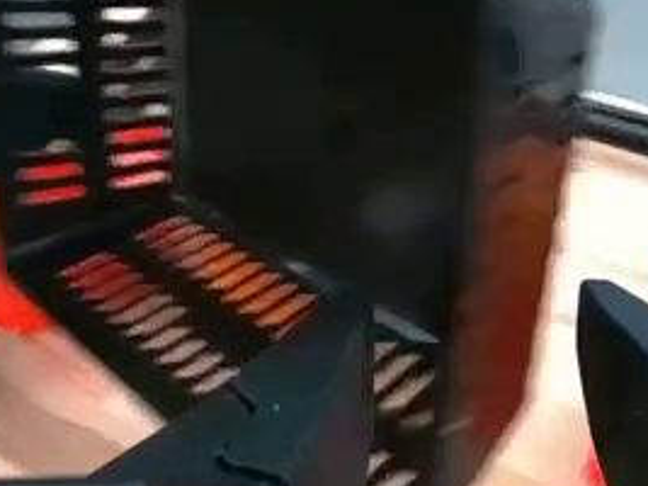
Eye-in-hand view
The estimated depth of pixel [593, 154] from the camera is 21 inches.
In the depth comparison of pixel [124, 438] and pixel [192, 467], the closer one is pixel [192, 467].
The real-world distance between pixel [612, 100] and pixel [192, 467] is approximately 21 inches.
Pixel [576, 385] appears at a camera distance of 17 inches.
